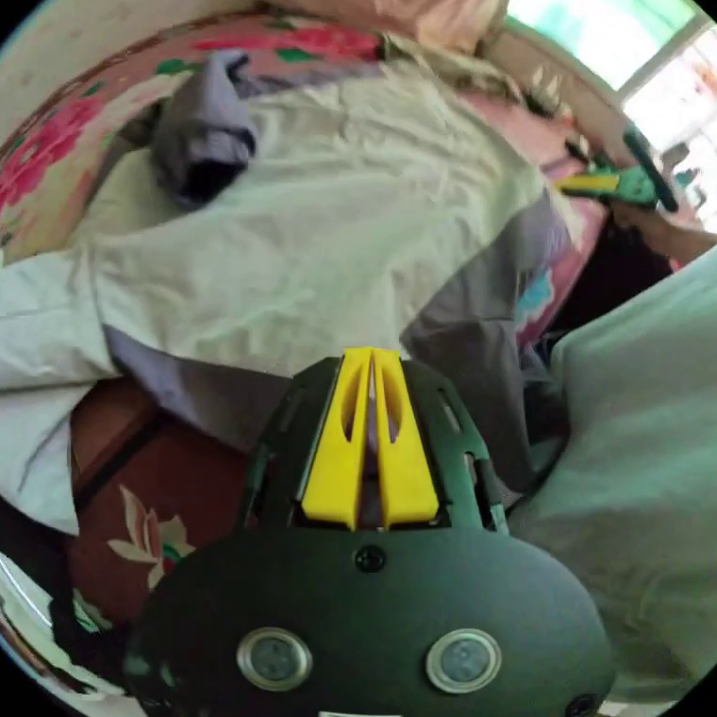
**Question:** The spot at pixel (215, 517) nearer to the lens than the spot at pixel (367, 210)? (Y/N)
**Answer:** Y.

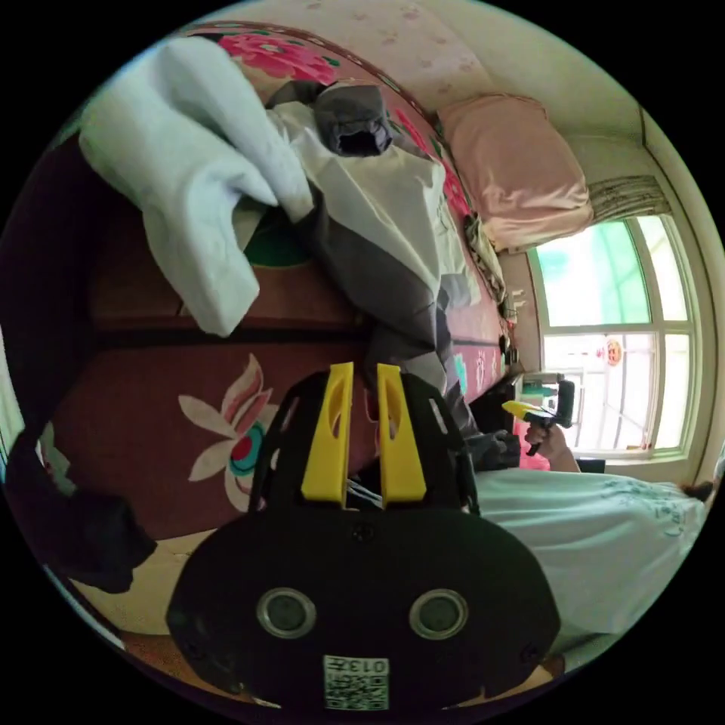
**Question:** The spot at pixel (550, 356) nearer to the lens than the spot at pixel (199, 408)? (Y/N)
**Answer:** N.

